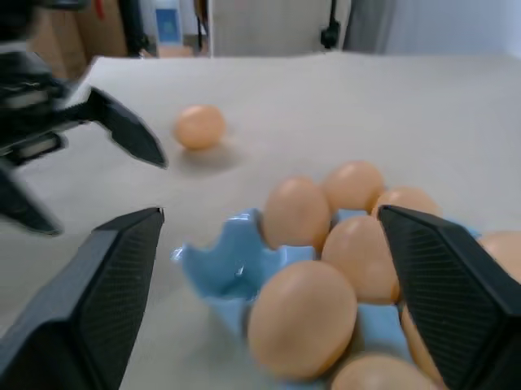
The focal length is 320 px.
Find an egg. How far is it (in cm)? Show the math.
Pixel: (304, 319)
Edge pixels: (267, 368), (339, 271)
Apparent size = sqrt((339 - 267)**2 + (368 - 271)**2) = 121 px
Actual size ~ 5.2 cm
Distance = focal length * actual size / apparent size = 320 * 5.2 / 121 = 13.8 cm
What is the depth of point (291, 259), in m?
0.17
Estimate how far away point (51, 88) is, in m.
0.19
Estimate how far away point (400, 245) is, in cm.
9.1
